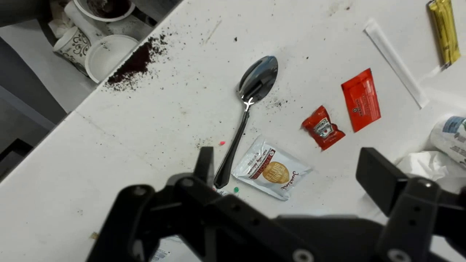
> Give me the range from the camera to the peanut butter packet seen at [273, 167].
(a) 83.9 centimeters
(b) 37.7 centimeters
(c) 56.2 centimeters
(b) 37.7 centimeters
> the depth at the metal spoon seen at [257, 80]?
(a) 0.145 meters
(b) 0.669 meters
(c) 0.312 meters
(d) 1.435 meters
(c) 0.312 meters
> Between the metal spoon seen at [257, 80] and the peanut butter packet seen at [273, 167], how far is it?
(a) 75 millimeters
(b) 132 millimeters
(b) 132 millimeters
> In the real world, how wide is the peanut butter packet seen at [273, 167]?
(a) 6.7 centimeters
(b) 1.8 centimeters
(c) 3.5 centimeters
(a) 6.7 centimeters
